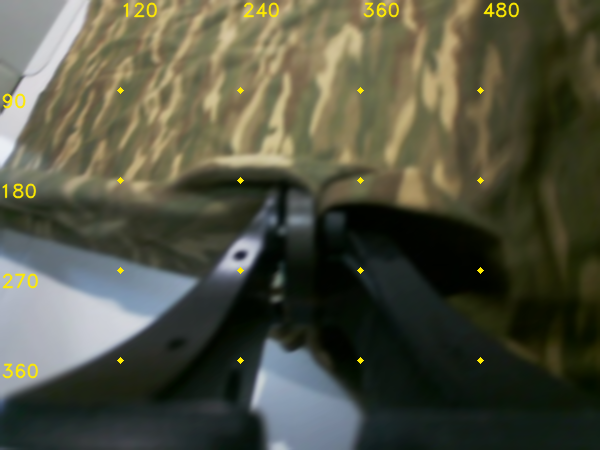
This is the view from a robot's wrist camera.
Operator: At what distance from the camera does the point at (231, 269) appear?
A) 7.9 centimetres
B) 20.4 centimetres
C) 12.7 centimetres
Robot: A
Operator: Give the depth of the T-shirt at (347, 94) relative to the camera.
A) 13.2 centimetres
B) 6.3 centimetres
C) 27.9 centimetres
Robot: C
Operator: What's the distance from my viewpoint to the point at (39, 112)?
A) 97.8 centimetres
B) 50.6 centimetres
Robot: B
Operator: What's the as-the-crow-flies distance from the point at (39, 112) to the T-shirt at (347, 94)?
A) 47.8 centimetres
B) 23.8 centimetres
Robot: A
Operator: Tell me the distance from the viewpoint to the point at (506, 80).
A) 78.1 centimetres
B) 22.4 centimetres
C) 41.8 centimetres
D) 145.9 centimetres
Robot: B
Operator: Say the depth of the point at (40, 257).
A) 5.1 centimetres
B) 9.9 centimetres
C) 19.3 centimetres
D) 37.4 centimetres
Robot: D
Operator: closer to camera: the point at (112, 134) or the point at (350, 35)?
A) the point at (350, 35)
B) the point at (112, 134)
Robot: A
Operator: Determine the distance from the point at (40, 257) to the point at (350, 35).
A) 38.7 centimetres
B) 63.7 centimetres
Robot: A
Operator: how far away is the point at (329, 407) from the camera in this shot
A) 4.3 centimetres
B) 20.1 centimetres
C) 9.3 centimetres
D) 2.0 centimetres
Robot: B
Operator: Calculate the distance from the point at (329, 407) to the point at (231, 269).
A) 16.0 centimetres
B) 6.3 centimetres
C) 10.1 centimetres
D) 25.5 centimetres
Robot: A
